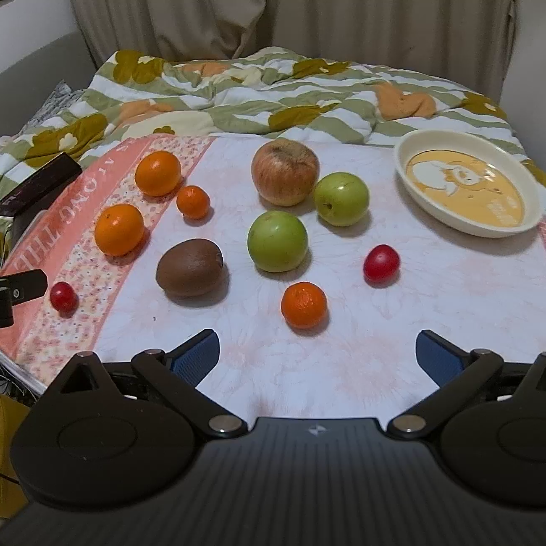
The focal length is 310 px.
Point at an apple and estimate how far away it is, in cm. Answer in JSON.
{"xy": [340, 194], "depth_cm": 28.6}
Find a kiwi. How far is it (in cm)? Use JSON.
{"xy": [191, 268], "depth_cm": 23.9}
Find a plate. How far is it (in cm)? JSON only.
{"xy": [462, 179], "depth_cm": 36.4}
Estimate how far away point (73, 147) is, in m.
0.77
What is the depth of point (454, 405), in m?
0.06
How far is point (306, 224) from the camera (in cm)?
31.7
